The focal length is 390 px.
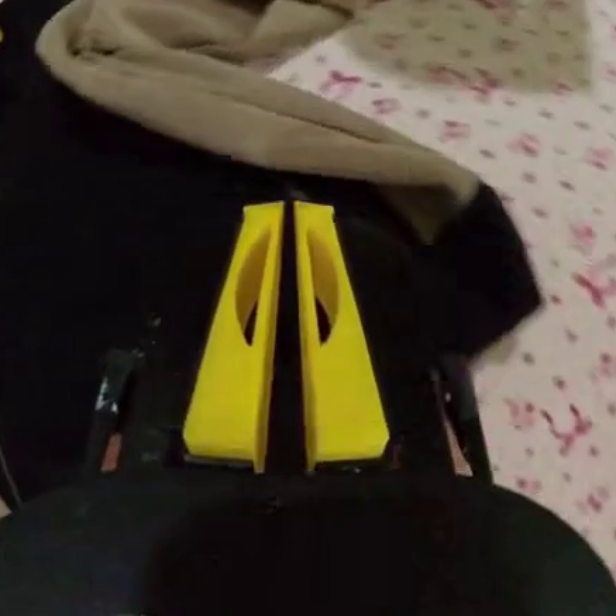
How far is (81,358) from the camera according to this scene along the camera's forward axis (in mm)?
263

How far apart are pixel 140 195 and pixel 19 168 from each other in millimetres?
168

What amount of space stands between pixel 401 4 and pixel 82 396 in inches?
15.01

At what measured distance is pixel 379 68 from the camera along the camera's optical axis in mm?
237

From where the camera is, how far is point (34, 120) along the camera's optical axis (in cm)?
30.0

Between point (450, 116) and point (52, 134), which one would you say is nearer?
point (450, 116)

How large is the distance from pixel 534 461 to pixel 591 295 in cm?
9.9

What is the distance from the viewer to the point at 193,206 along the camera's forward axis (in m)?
0.249

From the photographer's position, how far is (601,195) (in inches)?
7.89

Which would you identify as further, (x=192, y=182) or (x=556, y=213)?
(x=192, y=182)

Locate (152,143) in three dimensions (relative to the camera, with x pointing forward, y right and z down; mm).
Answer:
(262, -117, -121)

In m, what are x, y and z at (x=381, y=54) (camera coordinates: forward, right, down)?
(0.238, 0.056, -0.176)

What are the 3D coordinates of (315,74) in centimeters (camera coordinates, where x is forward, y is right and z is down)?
(24.8, 0.7, -16.6)

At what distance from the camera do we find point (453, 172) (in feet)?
0.587

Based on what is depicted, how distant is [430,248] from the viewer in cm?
20.1

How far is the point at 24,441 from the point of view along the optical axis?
0.271m

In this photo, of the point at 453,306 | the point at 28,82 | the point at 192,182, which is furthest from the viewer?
the point at 28,82

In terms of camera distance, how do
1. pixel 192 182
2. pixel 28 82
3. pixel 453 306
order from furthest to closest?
1. pixel 28 82
2. pixel 192 182
3. pixel 453 306

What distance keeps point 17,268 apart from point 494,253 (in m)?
0.360

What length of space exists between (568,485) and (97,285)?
334 mm

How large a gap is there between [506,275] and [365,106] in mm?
145

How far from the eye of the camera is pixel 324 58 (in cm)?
24.7
